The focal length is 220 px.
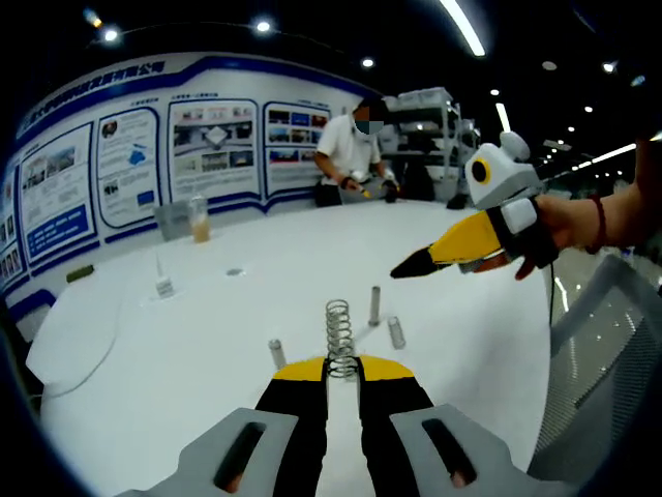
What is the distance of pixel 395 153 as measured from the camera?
2344 mm

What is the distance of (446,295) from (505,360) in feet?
0.576

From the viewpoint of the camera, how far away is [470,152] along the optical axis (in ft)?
8.917

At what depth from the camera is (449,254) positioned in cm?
13.2

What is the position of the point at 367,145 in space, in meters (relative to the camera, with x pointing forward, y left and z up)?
(1.526, -0.239, 0.828)

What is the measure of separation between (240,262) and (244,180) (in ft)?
6.032

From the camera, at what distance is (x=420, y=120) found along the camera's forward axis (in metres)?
2.392

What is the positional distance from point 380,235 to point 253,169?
6.172ft

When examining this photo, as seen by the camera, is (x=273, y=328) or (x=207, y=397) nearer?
(x=207, y=397)

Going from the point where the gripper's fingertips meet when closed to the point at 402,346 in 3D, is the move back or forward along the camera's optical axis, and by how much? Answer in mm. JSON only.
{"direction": "forward", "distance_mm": 135}

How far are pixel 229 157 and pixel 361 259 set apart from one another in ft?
6.526

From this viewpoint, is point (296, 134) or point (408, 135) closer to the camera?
point (296, 134)

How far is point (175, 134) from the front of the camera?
138.1 centimetres

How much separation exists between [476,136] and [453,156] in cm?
135.2

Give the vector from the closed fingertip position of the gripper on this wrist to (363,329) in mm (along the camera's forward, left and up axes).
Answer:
(171, -34, -46)

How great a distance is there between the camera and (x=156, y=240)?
1.548 metres

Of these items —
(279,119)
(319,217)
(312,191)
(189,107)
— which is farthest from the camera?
(312,191)

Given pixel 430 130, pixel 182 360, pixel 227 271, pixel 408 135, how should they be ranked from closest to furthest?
pixel 182 360, pixel 227 271, pixel 430 130, pixel 408 135

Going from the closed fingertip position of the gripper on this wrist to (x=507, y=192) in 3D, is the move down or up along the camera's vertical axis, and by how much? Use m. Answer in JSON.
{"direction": "up", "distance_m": 0.117}

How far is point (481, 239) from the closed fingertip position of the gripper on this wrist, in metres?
0.114

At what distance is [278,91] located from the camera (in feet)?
6.374

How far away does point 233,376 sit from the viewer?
20.3cm

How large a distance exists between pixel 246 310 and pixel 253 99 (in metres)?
2.379

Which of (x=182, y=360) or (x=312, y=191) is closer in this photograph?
(x=182, y=360)

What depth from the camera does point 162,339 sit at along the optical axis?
0.787ft

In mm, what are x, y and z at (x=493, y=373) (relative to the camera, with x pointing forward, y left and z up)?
(178, -184, -139)

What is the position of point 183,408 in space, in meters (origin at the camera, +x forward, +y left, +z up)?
(0.145, 0.161, -0.163)
